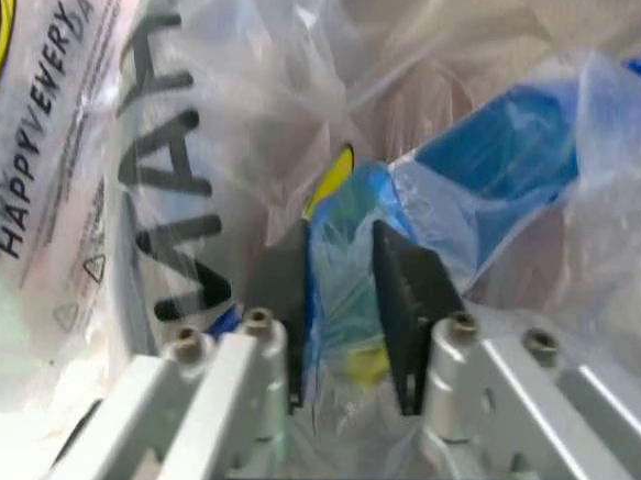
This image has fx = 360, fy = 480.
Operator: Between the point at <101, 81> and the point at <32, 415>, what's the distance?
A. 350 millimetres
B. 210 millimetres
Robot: B. 210 millimetres
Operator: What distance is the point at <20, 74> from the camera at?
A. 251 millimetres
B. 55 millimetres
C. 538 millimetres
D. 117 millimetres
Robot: A. 251 millimetres
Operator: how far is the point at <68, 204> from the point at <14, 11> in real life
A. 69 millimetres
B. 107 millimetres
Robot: B. 107 millimetres
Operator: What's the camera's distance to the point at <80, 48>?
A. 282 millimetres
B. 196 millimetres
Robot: A. 282 millimetres
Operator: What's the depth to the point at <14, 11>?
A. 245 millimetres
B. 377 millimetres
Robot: A. 245 millimetres
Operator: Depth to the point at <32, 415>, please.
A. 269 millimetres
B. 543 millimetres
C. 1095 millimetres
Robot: A. 269 millimetres
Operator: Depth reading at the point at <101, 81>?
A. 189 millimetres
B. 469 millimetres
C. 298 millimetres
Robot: C. 298 millimetres
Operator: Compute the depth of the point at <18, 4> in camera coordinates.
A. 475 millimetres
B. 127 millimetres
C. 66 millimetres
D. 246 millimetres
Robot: D. 246 millimetres
